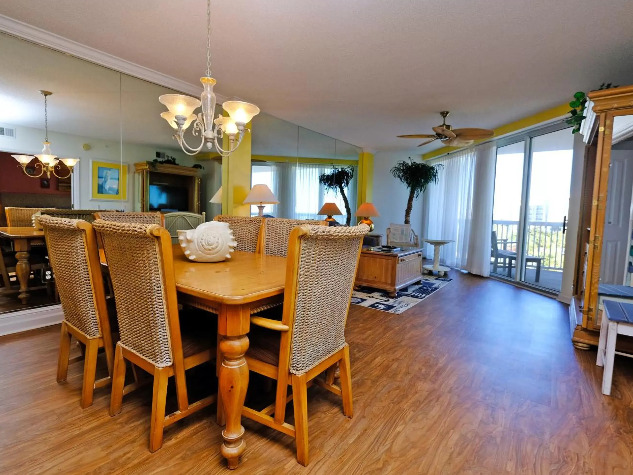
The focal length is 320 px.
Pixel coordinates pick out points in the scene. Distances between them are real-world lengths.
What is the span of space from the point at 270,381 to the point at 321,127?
14.9 ft

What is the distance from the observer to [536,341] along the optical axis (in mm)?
2711

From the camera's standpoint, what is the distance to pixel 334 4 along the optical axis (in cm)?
212

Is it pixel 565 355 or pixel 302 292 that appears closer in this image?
pixel 302 292

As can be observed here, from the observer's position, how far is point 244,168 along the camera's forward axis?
4416 mm

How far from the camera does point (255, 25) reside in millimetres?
2370

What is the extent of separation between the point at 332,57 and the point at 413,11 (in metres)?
0.87

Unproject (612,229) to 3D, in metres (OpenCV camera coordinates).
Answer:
(2.32, -0.06, 2.51)

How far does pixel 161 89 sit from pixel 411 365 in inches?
143

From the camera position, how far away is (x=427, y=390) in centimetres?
191

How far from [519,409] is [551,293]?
322 centimetres

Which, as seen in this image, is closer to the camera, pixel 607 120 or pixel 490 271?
pixel 607 120

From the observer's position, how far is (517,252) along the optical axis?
4921 millimetres

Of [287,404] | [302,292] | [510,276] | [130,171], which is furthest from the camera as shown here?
[510,276]

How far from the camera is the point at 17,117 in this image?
267cm

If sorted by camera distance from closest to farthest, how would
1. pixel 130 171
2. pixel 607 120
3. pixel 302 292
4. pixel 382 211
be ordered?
pixel 302 292
pixel 607 120
pixel 130 171
pixel 382 211

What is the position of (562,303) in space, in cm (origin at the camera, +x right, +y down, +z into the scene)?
(301, 81, 394)

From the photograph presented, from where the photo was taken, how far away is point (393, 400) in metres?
1.80

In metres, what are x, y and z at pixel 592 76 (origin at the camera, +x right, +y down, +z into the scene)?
(2.68, -1.56, 3.11)

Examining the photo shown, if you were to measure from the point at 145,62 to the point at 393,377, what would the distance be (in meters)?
3.51

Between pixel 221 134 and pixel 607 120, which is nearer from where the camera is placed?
pixel 607 120

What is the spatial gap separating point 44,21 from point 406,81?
3.16m

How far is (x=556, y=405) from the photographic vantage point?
5.86ft
